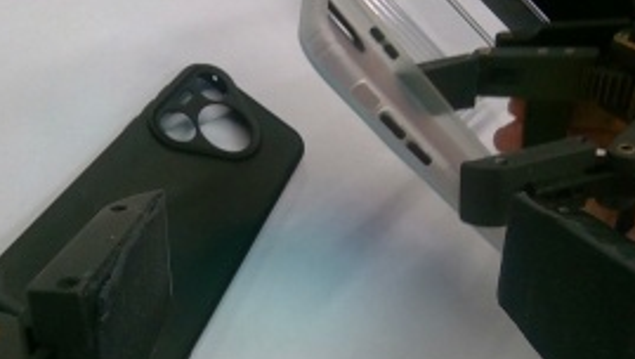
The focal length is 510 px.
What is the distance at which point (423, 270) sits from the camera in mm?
296

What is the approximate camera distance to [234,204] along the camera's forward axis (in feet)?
0.78

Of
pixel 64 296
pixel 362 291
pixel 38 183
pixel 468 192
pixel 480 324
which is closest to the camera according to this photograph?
pixel 64 296

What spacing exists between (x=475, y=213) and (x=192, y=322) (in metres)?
0.11

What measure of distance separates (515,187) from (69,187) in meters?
0.17

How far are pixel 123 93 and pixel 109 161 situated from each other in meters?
0.05

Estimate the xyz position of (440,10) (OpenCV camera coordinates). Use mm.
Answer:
(107, -147, 470)

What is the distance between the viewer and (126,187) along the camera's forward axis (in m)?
0.21

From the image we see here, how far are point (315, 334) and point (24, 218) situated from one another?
13.4cm

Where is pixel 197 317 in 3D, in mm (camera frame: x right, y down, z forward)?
(-48, 55, 199)

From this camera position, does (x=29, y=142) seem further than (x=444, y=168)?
Yes

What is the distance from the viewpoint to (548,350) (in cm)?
9.0

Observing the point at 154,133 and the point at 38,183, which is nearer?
the point at 38,183

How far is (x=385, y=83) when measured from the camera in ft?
0.58

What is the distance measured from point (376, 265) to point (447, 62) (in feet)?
0.36

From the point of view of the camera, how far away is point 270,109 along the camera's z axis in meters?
0.30

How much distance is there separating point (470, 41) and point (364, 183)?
0.23 metres

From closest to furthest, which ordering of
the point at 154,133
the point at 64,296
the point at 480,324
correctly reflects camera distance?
1. the point at 64,296
2. the point at 154,133
3. the point at 480,324

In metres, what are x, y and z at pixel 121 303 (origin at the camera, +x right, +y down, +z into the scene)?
(-0.029, 0.018, 0.073)

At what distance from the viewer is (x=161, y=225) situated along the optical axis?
0.10m

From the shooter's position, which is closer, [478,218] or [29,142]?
[478,218]

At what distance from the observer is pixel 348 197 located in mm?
294

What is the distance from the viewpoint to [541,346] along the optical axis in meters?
0.09
